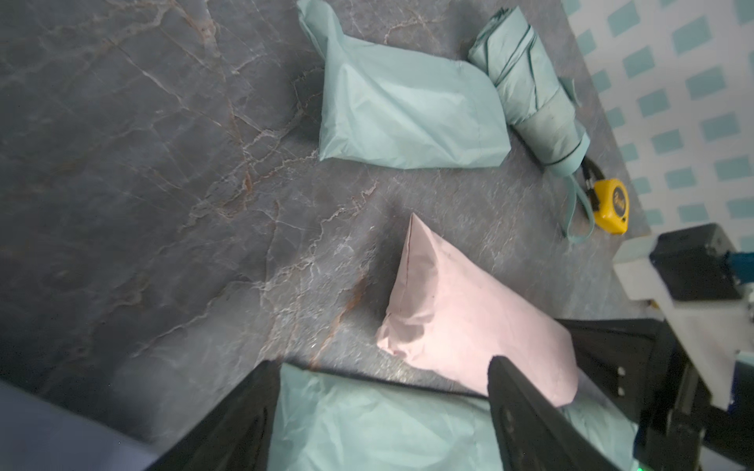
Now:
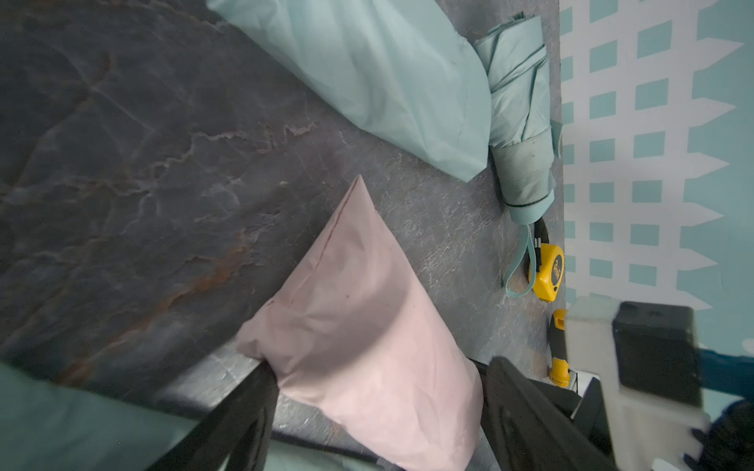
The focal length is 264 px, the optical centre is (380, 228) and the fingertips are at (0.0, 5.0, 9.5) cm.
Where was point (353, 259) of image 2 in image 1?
[428, 272]
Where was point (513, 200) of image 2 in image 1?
[548, 160]
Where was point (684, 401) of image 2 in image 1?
[727, 298]
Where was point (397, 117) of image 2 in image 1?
[429, 152]
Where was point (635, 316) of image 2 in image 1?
[667, 245]
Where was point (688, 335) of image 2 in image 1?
[708, 249]
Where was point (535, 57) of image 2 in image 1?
[525, 41]
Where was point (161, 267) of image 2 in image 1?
[329, 301]
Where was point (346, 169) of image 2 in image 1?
[405, 200]
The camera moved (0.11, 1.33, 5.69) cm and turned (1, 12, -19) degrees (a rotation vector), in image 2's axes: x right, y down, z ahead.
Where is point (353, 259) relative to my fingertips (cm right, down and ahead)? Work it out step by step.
Same point in image 1: (428, 272)
Lens distortion: small, but non-square pixels can throw off triangulation
Depth by eye ≈ 10.4 cm
Right of the camera = (x − centre x) × depth / focal length = (353 − 380) × 10.4 / 264 = -1.1 cm
Down from the camera = (y − centre y) × depth / focal length = (259 − 228) × 10.4 / 264 = 1.2 cm
Offset = (right, down, depth) − fingertips = (-1.1, 1.2, 10.4) − (0.0, 5.0, 9.5) = (-1.1, -3.8, 0.9) cm
Would closing now pinch that exact spot? no
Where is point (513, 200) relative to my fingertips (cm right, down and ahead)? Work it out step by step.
Same point in image 1: (548, 160)
Lens distortion: small
Without the rotation = (548, 160) rotated by (-1, -12, 19) degrees = (489, 215)
Shift in x = 489 − 513 = -24 px
Pixels from centre = 489 − 380 = 109 px
Depth = (focal length × move right − pixels from centre × move ahead) / shift = (264 × 0.11 − 109 × 5.69) / (-24) = (29.04 − 620.21) / (-24) = -591.17 / (-24) = 24.6 cm
Right of the camera = (x − centre x) × depth / focal length = (513 − 380) × 24.6 / 264 = 12.4 cm
Down from the camera = (y − centre y) × depth / focal length = (200 − 228) × 24.6 / 264 = -2.6 cm
Offset = (right, down, depth) − fingertips = (12.4, -2.6, 24.6) − (0.0, 5.0, 9.5) = (12.4, -7.6, 15.1) cm
Would closing now pinch that exact spot? no
